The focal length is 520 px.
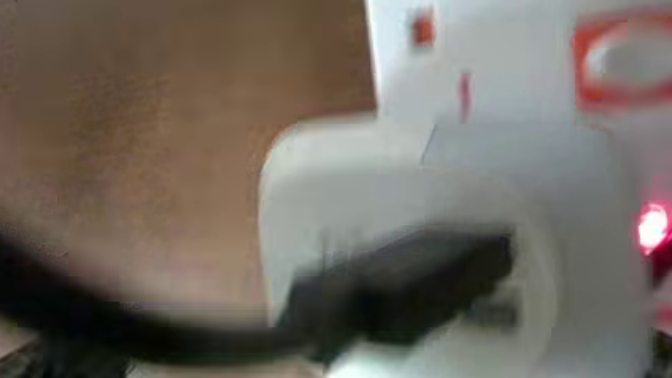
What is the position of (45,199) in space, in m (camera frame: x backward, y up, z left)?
(-0.238, -0.004, 0.129)

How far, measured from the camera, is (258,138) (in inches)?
6.68

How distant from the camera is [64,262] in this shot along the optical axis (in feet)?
0.780

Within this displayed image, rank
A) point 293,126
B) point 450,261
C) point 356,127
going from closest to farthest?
point 450,261 < point 356,127 < point 293,126

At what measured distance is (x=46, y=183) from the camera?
23.6cm

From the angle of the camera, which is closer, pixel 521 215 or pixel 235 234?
pixel 521 215

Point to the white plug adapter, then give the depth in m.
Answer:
(588, 212), 0.069 m

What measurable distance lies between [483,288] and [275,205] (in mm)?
41

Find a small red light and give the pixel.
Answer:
(647, 227)

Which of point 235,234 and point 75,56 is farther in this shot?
point 75,56

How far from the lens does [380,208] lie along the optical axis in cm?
8.1

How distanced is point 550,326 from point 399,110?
5.8 centimetres

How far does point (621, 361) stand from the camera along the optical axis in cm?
7.3

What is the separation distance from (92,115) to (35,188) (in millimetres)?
55

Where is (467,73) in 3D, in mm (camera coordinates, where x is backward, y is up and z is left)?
(-103, 24, -27)

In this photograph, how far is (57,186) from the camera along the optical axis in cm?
23.2

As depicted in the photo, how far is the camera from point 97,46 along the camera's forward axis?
0.670ft

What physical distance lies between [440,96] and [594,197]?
1.79 inches

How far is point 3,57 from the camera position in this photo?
0.785 ft
